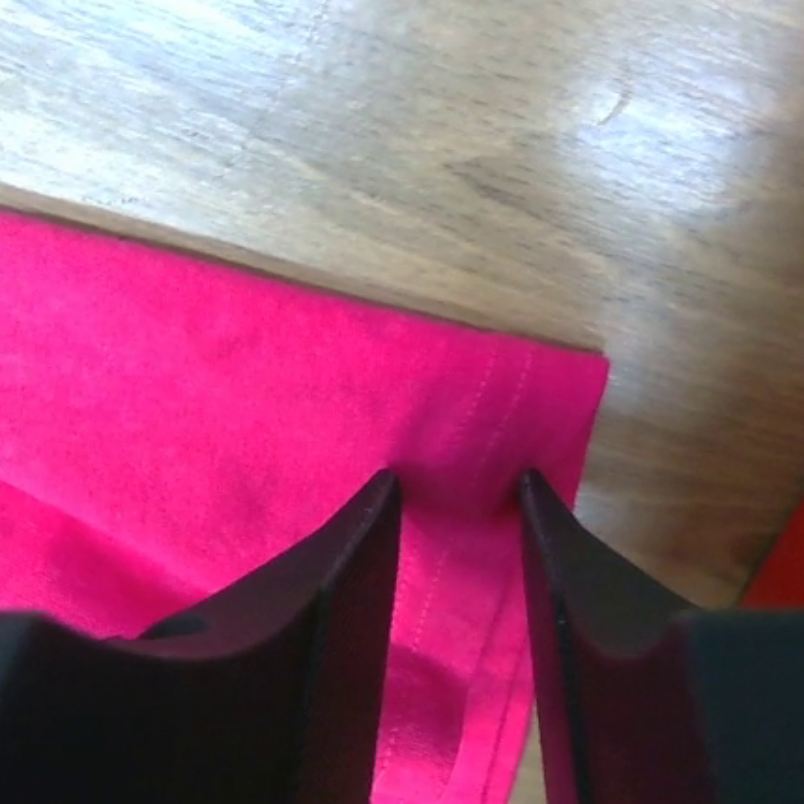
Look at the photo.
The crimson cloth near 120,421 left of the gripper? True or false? True
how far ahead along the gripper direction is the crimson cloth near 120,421 0.7 centimeters
